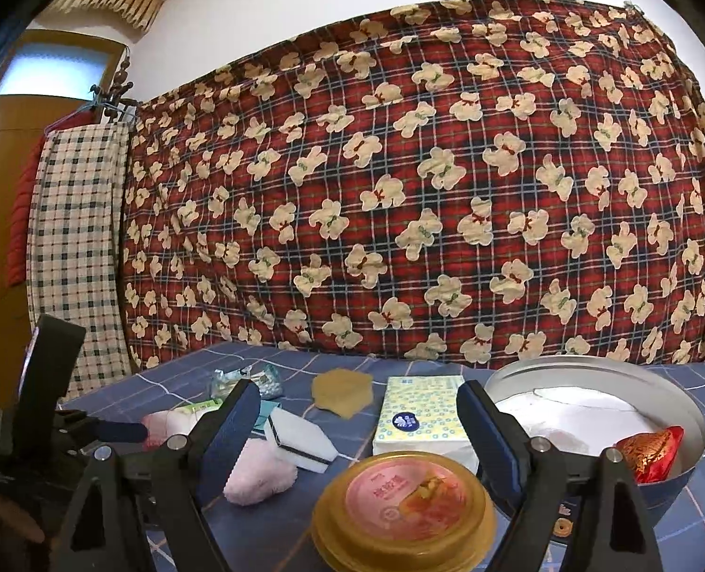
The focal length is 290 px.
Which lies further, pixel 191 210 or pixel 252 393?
pixel 191 210

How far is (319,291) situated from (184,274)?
45.3 cm

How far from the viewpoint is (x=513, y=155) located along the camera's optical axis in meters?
0.376

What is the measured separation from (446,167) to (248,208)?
0.388 metres

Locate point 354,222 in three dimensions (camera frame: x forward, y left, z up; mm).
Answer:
(479, -3, 107)

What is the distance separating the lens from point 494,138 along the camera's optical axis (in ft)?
1.249

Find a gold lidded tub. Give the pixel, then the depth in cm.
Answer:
[403, 512], 12.6 cm

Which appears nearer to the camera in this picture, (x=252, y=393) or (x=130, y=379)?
(x=252, y=393)

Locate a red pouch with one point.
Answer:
[650, 453]

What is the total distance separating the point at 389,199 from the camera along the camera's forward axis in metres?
0.455

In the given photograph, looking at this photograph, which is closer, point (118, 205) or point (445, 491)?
point (445, 491)

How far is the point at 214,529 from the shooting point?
0.466ft

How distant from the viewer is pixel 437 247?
0.444 metres

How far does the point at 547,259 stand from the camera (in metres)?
0.390

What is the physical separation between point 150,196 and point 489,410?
39.63 inches

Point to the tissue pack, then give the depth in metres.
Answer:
(422,415), 0.233 metres

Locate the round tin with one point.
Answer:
[598, 418]

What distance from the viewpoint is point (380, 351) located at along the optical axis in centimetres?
51.5

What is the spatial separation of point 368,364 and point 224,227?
420 millimetres

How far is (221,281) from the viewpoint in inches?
24.55

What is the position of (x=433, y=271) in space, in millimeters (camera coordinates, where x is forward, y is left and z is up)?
(455, -131, 24)
